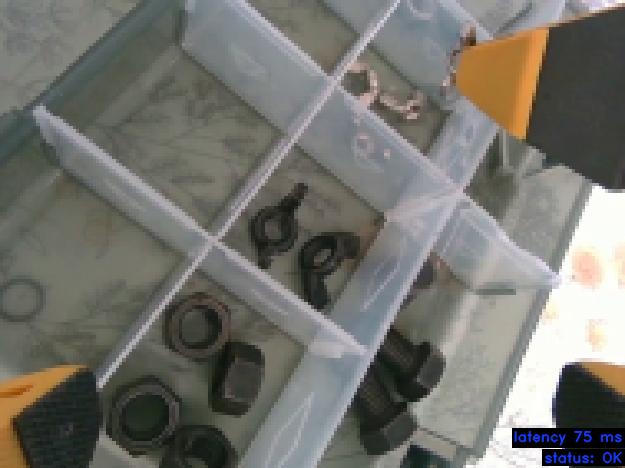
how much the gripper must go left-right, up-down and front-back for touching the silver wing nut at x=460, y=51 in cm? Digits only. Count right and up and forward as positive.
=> +5, +5, +13
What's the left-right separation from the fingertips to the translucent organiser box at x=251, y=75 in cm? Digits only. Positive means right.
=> -3
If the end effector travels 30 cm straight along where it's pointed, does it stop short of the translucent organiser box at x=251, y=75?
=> No
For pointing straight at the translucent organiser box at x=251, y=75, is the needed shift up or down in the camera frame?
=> up
